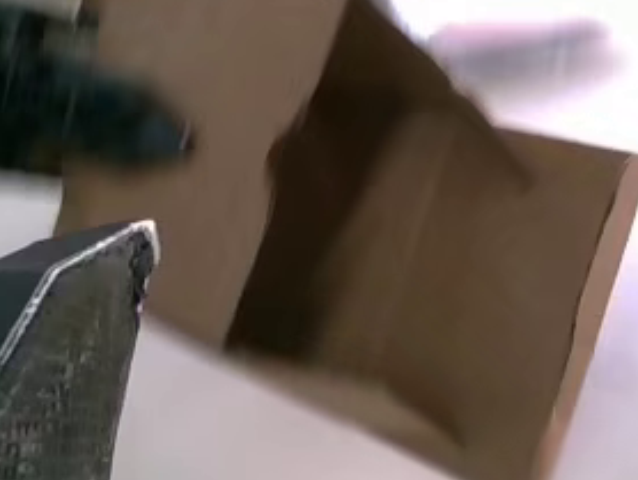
(1) From where the camera is, is the spot at [44, 288] the more distant one compared to the box at [416, 249]? True or false?
Solution: false
(2) In this picture, how far from the camera is the spot at [219, 152]?
Solution: 23.3 centimeters
(3) What distance is the spot at [524, 203] from the camera at?
Solution: 23.2 centimeters
(4) Between the spot at [375, 148] and the spot at [216, 143], what's closest to the camera?
Solution: the spot at [216, 143]
(5) Tell me the distance from the camera to the spot at [393, 164].
Solution: 27.5 centimeters
